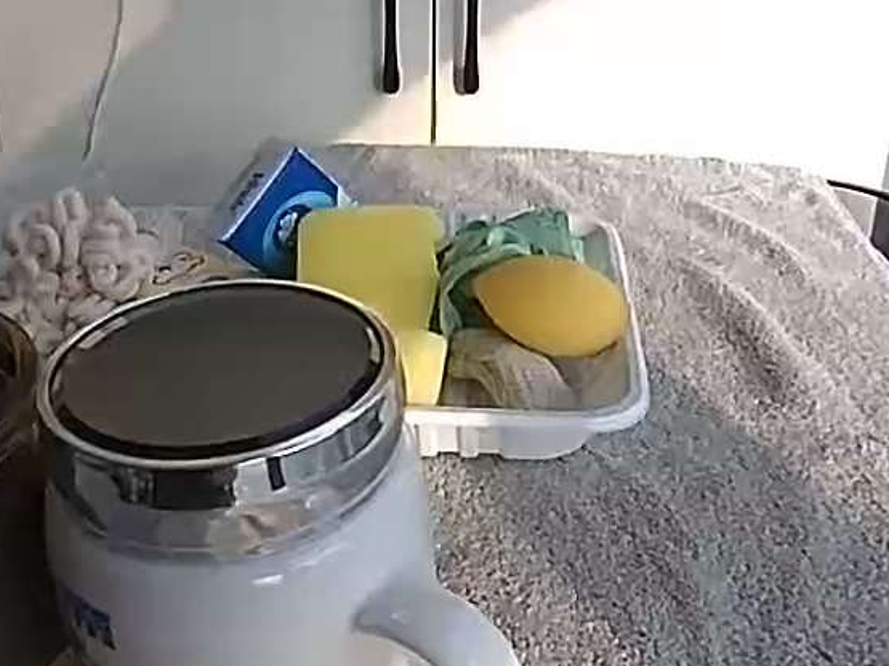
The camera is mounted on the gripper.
> Am I right that the yellow egg-shaped sponge at (550, 301) is wider than 2.5 cm? Reply YES or NO.
YES
> Give me the depth of the green cloth at (487, 242). Report lengths in centimetres.
41.3 cm
> Tell me the distance between the camera and the yellow foam sponge block at (362, 250). Report lengths in centimetres.
40.2 cm
> What would the yellow egg-shaped sponge at (550, 301) measure tip to tip (centimetres)?
6.1 cm
